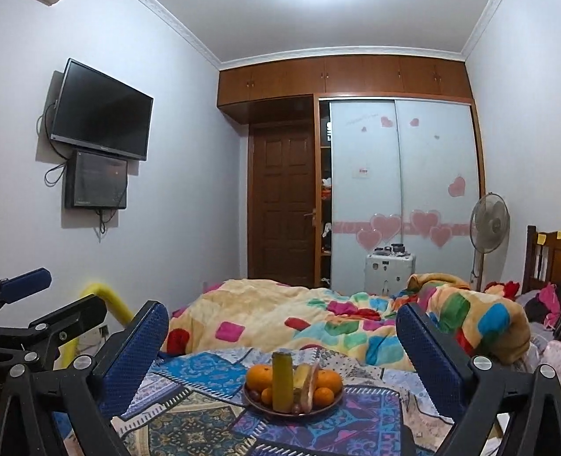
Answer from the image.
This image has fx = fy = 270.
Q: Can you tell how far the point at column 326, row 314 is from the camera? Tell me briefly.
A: I'd say 3.6 feet.
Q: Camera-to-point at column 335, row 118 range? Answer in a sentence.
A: The camera is 7.6 feet from the point at column 335, row 118.
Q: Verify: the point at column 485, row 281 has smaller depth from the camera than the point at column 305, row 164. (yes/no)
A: yes
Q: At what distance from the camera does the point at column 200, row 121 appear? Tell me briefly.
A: Roughly 7.6 feet from the viewpoint.
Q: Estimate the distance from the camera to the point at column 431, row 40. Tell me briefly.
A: Close to 5.9 feet.
